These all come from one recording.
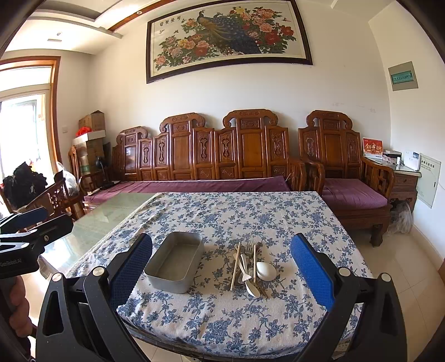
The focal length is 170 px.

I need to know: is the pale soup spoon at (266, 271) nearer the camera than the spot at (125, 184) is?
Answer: Yes
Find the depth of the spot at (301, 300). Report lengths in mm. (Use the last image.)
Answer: About 308 mm
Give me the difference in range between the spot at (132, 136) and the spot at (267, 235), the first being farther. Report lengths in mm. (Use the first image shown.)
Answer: About 1232 mm
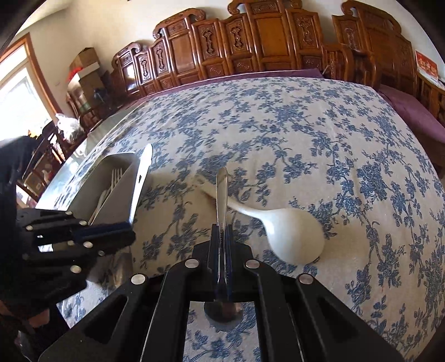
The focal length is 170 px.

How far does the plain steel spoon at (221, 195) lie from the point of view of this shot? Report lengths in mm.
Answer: About 149 mm
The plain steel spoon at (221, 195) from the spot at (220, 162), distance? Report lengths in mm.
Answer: About 111 mm
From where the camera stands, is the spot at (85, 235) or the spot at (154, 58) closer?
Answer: The spot at (85, 235)
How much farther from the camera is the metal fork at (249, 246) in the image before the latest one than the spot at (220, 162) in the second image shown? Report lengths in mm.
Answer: 284 mm
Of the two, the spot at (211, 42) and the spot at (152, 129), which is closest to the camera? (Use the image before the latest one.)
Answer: The spot at (211, 42)
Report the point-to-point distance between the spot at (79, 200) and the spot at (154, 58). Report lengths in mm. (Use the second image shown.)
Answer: About 1539 mm
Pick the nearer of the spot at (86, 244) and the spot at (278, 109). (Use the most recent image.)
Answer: The spot at (86, 244)
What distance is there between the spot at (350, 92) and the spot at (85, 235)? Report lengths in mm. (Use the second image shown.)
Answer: About 614 mm
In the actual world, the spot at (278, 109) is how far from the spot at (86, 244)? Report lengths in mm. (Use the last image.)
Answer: About 379 mm
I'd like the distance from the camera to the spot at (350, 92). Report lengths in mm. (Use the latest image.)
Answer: About 324 mm
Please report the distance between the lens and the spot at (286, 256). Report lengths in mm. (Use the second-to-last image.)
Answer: About 464 mm
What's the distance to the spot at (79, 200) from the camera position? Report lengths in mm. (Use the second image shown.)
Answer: About 231 mm
